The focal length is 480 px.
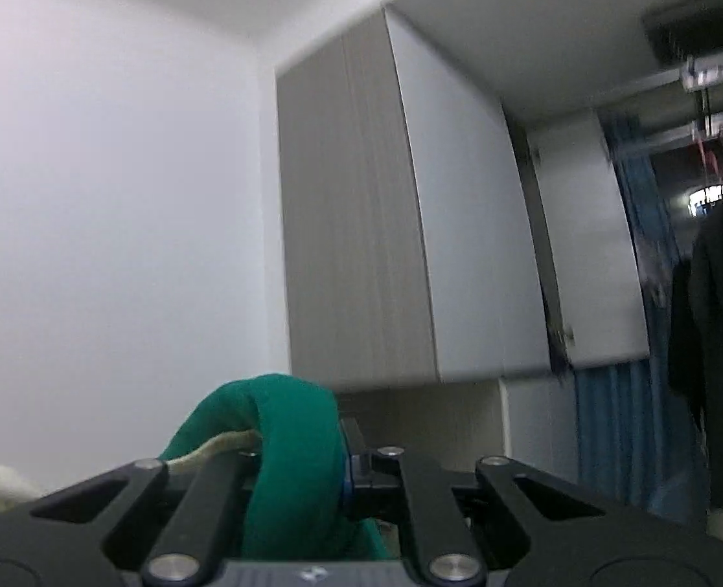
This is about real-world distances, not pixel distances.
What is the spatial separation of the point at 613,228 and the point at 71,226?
6.310ft

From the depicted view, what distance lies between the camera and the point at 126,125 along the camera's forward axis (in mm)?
1203

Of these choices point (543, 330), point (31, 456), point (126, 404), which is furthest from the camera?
point (543, 330)

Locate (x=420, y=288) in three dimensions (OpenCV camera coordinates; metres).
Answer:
(0.138, -0.013, 1.118)

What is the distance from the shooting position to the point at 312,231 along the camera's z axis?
4.456ft

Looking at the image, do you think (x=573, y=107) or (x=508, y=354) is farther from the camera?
(x=573, y=107)

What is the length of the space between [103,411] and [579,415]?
1771mm

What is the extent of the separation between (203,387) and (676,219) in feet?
5.66

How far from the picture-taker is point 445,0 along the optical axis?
135.5 centimetres

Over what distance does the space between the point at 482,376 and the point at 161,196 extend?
1.03 metres

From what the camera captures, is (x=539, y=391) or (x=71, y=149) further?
(x=539, y=391)

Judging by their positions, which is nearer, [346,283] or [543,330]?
[346,283]

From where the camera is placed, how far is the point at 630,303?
1.73m

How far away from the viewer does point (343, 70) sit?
137.5cm

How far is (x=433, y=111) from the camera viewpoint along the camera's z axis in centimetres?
138.1

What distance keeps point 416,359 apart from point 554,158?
139.0cm

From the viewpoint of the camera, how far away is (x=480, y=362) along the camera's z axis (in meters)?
1.26

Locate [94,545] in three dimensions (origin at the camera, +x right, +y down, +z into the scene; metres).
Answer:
(-0.036, 0.035, 0.052)

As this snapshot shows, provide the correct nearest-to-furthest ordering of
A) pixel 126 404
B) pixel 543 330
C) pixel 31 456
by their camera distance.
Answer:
pixel 31 456, pixel 126 404, pixel 543 330

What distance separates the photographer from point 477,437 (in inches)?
52.41

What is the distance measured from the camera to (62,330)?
3.185ft

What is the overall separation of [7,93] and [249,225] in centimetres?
84.7

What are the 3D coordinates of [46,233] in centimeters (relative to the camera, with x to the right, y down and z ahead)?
(-75.8, -15.7, 98.0)
